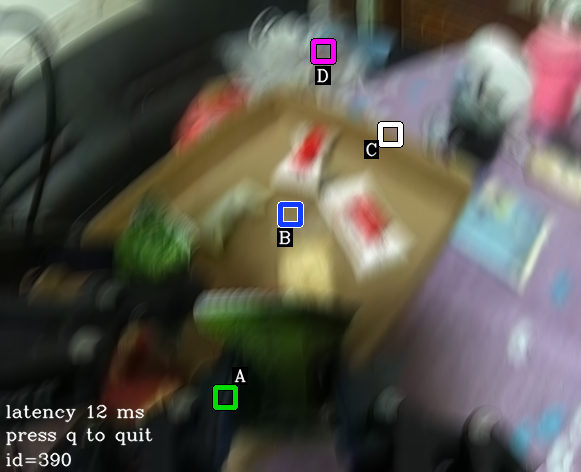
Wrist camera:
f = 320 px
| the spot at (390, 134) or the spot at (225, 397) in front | spot at (225, 397) |
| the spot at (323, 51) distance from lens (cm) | 87.1 |
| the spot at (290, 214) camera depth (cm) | 23.2 |
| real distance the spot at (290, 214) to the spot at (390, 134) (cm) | 9.7 |
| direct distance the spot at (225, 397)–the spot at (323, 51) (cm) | 101.5 |
